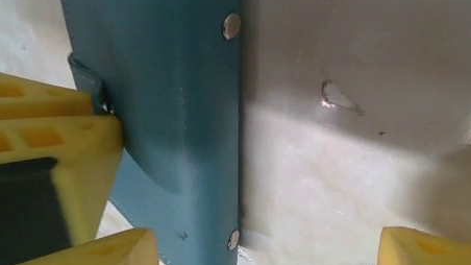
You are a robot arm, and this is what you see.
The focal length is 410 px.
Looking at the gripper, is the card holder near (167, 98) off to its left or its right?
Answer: Left!
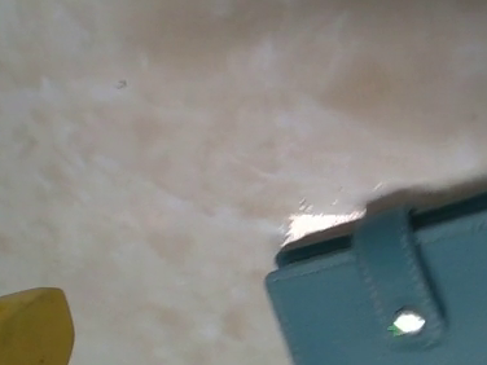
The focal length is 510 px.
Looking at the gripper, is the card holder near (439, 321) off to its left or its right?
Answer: Right!
